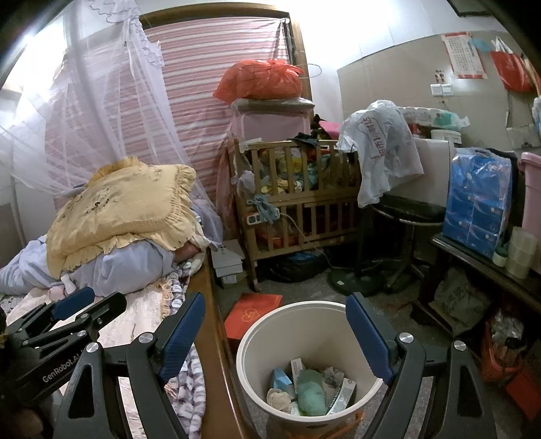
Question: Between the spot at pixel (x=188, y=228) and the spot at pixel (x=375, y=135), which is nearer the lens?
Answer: The spot at pixel (x=188, y=228).

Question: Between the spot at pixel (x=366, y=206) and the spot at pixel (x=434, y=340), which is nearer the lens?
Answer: The spot at pixel (x=434, y=340).

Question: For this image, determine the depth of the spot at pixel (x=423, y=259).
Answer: ~1079 mm.

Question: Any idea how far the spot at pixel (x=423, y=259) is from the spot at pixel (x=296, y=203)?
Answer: ~899 mm.

